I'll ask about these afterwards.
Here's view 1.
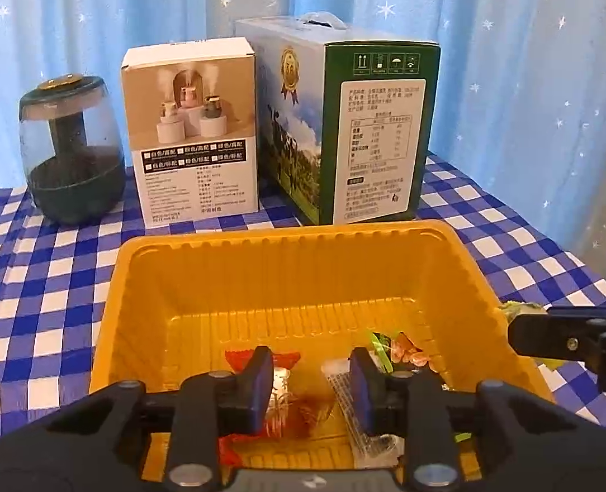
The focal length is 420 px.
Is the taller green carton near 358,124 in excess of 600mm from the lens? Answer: Nope
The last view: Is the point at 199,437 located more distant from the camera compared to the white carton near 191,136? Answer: Nope
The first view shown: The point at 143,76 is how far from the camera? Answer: 357mm from the camera.
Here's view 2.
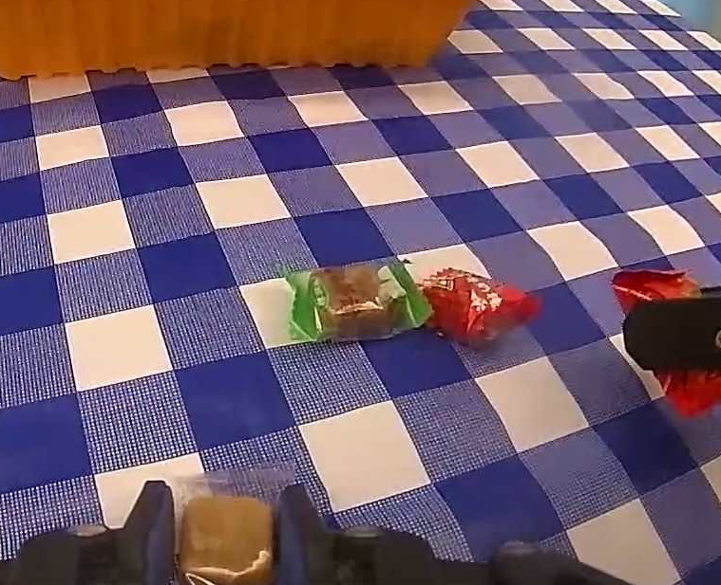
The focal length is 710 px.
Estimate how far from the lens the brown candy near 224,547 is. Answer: Approximately 136mm.
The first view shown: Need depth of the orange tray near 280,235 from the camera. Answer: Estimated at 321mm.
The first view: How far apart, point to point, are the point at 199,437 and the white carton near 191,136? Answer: Around 377mm.
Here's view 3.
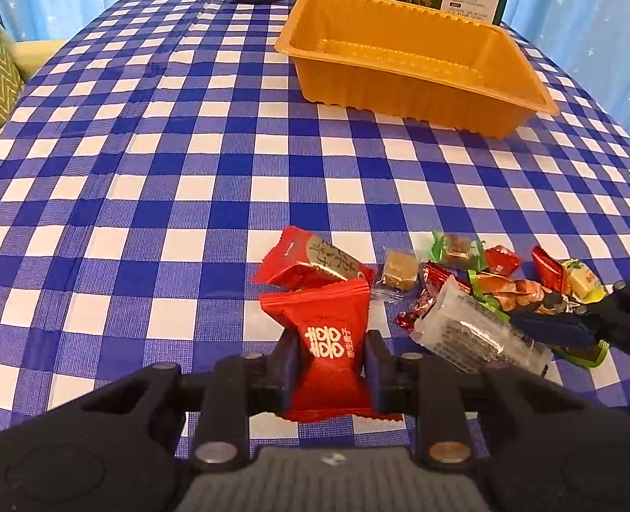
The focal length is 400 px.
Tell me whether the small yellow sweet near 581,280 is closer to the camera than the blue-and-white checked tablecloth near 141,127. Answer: Yep
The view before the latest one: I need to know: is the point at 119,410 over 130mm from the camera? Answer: Yep
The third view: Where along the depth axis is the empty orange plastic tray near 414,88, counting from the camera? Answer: That's 323mm.
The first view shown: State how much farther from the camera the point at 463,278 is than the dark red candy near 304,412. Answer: Just about 50mm.
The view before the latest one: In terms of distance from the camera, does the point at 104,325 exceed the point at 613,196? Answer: Nope
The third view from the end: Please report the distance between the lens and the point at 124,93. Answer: That's 361mm.
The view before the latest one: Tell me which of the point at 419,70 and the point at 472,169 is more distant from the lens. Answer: It would be the point at 419,70.
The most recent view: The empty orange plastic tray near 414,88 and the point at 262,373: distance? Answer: Close to 303mm.
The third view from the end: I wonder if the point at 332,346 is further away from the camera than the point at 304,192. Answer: Nope
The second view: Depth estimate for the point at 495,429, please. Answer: I'd estimate 198mm.
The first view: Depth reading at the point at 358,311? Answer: Around 349mm.
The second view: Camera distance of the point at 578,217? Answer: I'd say 277mm.
